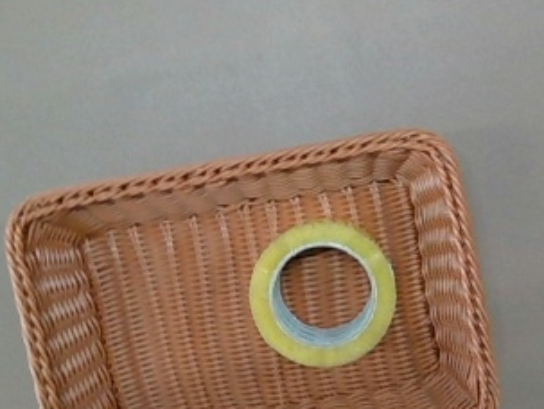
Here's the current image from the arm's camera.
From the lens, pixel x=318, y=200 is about fifty-eight centimetres away.
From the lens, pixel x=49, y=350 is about fifty-five centimetres away.
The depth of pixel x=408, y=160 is fifty-four centimetres.
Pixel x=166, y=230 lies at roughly fifty-nine centimetres from the camera.
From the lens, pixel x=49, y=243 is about fifty-six centimetres away.
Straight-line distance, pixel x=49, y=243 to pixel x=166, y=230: nine centimetres.
